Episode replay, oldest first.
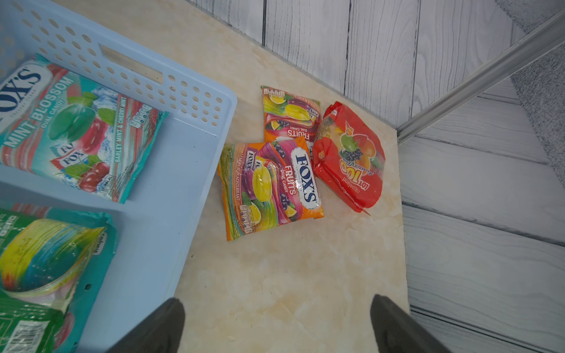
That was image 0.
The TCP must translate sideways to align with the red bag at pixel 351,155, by 4.8 inches to the right.
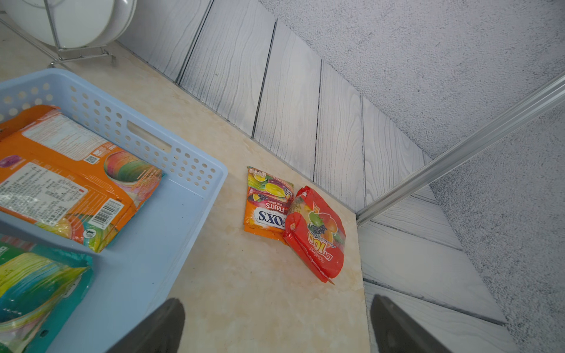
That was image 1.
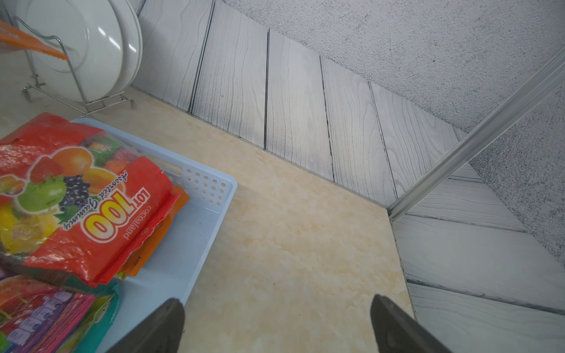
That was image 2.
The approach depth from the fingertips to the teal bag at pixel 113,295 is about 3.2 inches.
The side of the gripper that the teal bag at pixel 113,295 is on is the left.
